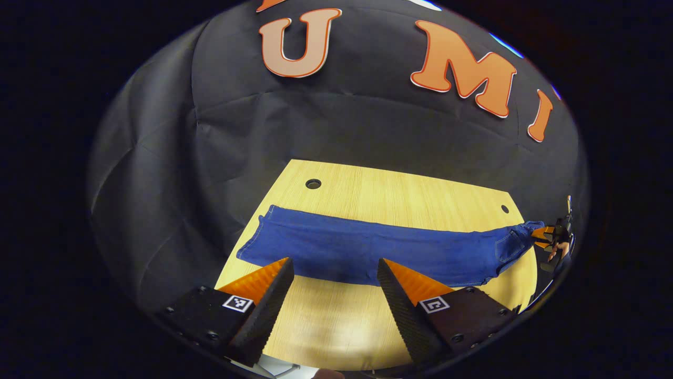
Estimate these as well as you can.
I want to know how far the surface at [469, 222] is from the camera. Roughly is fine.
0.43 meters.
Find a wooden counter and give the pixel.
[400, 195]
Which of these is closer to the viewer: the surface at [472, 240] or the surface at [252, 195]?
The surface at [472, 240].
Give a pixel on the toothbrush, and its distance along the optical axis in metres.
Not in the image.
